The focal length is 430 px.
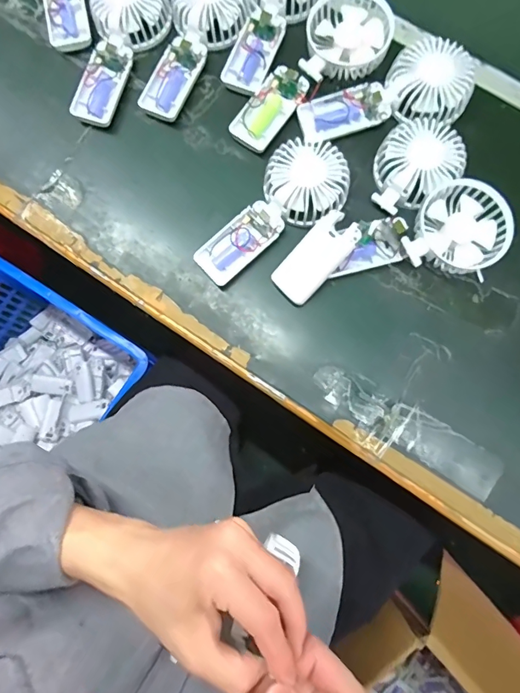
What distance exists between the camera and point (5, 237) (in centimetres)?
102.3

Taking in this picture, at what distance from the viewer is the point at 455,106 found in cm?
43.8

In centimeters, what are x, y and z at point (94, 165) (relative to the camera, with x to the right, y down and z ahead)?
(-18.5, -20.4, 47.7)

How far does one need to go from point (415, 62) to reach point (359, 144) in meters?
0.094

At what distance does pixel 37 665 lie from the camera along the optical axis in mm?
250

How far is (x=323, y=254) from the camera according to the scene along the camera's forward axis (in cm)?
41.4

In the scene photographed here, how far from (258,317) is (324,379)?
0.093 metres

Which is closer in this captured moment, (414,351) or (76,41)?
(414,351)

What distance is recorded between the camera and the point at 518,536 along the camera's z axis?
399 millimetres

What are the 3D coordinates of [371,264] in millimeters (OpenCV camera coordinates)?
(114, -83, 431)

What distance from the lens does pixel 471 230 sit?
1.391ft

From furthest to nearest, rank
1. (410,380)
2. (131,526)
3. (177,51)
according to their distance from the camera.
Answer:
(177,51) → (410,380) → (131,526)

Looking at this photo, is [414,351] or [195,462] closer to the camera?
[414,351]

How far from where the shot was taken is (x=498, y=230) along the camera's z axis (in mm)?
424

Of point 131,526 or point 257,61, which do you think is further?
point 257,61

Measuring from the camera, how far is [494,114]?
1.497 ft

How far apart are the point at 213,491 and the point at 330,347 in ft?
0.760

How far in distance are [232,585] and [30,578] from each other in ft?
0.493

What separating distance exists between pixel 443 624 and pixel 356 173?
31.45 inches

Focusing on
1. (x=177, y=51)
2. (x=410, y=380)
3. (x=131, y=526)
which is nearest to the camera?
(x=131, y=526)

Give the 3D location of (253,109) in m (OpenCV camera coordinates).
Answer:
(-0.007, -0.257, 0.461)

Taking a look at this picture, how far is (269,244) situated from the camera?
17.44 inches

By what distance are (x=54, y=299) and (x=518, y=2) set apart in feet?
4.686
